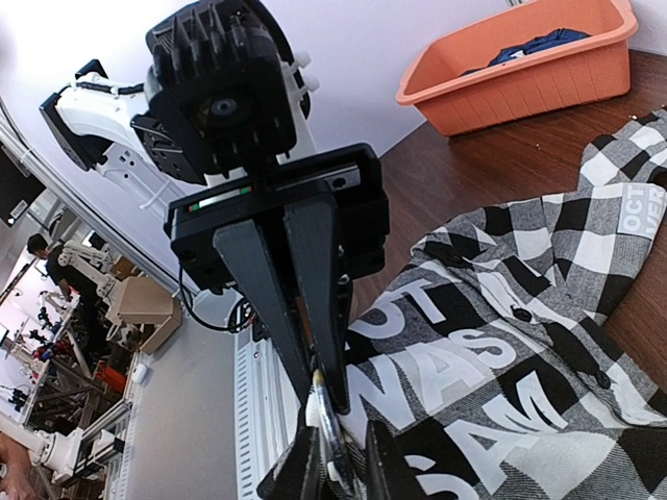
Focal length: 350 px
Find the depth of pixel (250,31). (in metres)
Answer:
0.073 metres
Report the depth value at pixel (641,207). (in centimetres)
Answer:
22.8 centimetres
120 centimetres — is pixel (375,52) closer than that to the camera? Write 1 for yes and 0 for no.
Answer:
1
